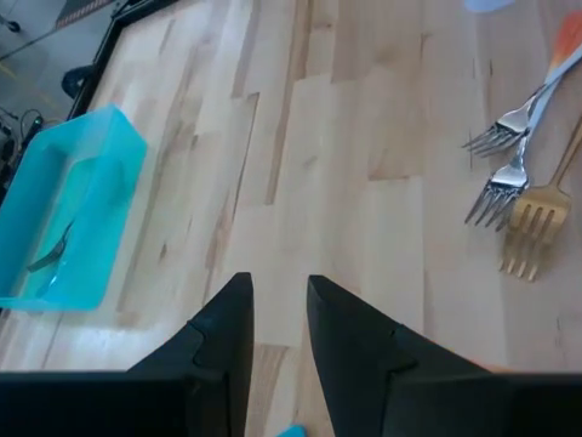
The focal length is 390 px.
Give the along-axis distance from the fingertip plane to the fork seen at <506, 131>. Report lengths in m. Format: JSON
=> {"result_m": 0.200}
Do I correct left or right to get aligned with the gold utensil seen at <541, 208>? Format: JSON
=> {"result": "right"}
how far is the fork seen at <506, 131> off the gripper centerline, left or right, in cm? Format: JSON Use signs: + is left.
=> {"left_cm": -18.4}
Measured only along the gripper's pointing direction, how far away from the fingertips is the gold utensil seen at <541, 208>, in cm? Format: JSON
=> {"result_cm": 13.3}
